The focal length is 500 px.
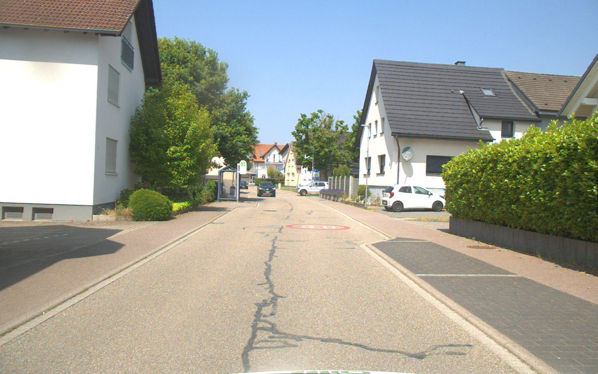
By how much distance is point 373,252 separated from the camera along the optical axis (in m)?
11.7

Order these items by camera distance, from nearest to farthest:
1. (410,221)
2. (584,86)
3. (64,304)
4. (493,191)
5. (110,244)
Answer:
(64,304) → (110,244) → (493,191) → (584,86) → (410,221)

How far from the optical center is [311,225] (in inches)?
745

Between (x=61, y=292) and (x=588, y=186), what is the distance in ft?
28.9

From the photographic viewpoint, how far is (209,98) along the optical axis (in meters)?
36.9

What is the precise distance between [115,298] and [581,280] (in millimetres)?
7312

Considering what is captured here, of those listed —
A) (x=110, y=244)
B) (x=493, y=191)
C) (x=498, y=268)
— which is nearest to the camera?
(x=498, y=268)

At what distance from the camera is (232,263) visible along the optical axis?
9761 millimetres

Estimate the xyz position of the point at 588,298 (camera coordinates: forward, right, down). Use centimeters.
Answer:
(687, 389, 149)

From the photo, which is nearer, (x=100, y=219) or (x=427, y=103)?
(x=100, y=219)

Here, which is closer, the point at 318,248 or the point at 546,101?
the point at 318,248

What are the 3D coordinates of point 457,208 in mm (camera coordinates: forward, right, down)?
(15866, 4861, 734)

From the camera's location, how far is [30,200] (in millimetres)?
17795

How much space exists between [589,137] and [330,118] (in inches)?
2349

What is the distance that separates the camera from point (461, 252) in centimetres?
1162

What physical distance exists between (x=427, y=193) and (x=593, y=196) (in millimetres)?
20064

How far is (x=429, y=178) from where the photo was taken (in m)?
31.7

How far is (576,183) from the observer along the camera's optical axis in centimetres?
950

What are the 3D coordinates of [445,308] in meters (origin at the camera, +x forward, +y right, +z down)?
(6.52, 1.84, 1.53)

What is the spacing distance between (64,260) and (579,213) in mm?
9747

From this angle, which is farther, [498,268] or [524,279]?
[498,268]

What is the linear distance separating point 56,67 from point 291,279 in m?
14.0

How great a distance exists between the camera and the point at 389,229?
702 inches
